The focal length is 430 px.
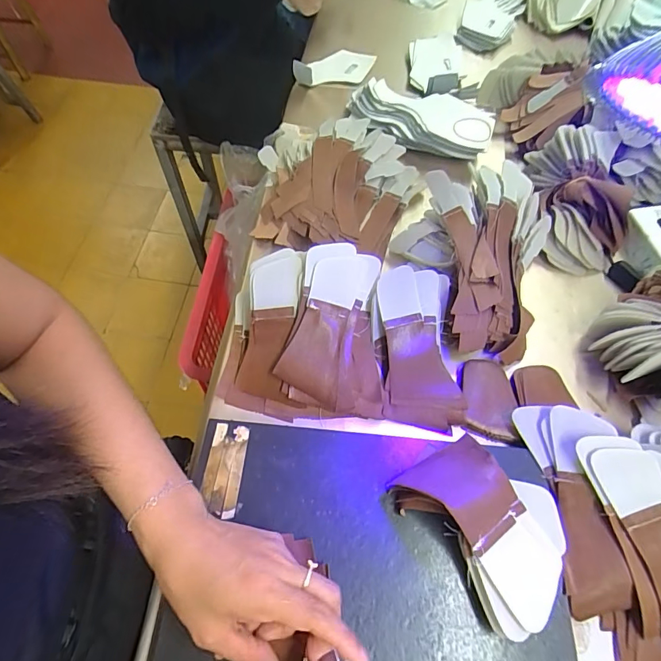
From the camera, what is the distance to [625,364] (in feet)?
1.371

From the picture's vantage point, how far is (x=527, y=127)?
2.010 feet

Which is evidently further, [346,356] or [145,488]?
[346,356]

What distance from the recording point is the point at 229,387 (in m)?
0.423

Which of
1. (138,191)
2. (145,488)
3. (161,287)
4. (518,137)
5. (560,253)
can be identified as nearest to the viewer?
(145,488)

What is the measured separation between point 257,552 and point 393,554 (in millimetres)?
118

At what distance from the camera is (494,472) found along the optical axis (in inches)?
13.54

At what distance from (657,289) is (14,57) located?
7.740ft

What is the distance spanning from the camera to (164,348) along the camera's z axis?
1260 mm

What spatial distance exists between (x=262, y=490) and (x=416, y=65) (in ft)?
2.356

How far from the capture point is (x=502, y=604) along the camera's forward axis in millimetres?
302

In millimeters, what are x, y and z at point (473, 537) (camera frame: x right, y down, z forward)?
(106, 154, 317)

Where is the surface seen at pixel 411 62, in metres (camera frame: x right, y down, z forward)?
(0.138, -0.456, 0.725)

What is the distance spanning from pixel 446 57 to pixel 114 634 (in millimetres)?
885

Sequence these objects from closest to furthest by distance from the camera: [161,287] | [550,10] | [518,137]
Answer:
[518,137]
[550,10]
[161,287]

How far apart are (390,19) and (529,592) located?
96.4 centimetres

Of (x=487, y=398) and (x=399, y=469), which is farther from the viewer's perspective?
(x=487, y=398)

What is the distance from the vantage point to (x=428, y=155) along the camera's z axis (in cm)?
61.2

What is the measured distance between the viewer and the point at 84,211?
1486 millimetres

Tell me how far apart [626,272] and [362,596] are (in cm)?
46.9

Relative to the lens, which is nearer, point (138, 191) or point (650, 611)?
point (650, 611)

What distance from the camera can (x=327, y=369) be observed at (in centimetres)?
40.0

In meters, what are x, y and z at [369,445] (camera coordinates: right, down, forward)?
(0.035, 0.103, 0.384)
